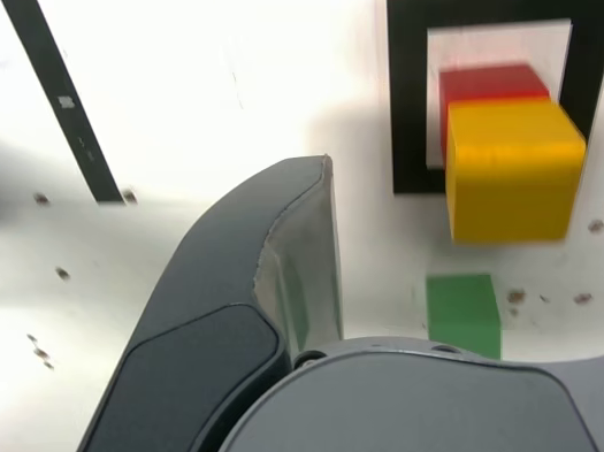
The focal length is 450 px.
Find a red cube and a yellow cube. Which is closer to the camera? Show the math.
Red cube: at (486, 84), depth ≈ 19.1 cm
Yellow cube: at (513, 169), depth ≈ 14.6 cm
Comparison: 14.6 < 19.1
Closer to the camera: yellow cube
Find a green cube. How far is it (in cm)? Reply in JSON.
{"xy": [465, 311], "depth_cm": 26.1}
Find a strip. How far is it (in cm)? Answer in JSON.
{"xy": [48, 63], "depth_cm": 23.8}
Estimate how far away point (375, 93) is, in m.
0.223
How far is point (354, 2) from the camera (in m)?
0.201
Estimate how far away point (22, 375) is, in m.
0.420
